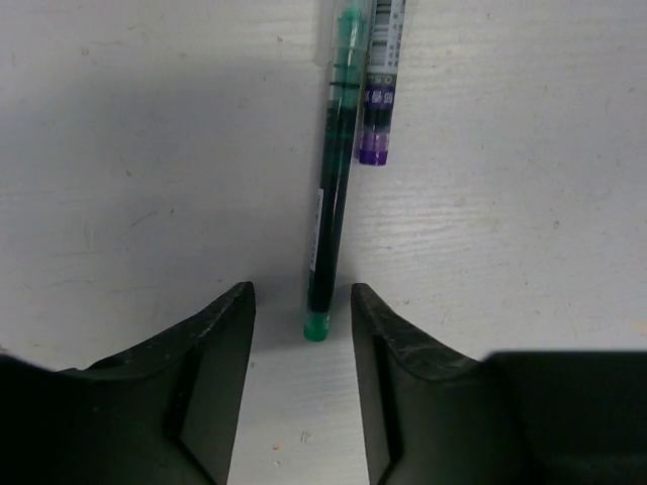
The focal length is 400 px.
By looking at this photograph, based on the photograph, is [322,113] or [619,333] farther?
[619,333]

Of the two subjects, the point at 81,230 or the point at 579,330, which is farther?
the point at 579,330

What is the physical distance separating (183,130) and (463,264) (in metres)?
0.11

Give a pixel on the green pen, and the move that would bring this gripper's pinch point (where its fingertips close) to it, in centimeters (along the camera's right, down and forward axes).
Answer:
(329, 206), offset (1.0, -3.0, -1.5)

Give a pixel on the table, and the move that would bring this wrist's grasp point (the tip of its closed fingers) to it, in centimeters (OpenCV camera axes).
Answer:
(121, 151), offset (-5.8, -4.8, -2.1)

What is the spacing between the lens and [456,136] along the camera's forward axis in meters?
0.14

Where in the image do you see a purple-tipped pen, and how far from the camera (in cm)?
(378, 92), 12.3 cm

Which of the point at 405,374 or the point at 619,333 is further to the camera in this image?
the point at 619,333

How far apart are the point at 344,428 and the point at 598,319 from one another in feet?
0.40

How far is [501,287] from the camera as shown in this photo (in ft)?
0.52

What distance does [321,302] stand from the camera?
14.7 centimetres

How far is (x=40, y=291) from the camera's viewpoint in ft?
0.47

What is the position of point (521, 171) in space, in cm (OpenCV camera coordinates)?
(7.5, -2.7, 14.3)

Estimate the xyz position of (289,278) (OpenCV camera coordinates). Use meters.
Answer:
(-0.010, 0.012, 0.149)

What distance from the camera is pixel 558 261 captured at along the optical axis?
15.7cm

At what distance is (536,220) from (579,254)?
0.03 m

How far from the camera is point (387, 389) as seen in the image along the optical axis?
0.08 meters

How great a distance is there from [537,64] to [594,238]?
73 millimetres

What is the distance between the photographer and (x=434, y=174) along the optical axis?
14.1 cm

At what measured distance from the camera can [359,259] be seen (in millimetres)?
149
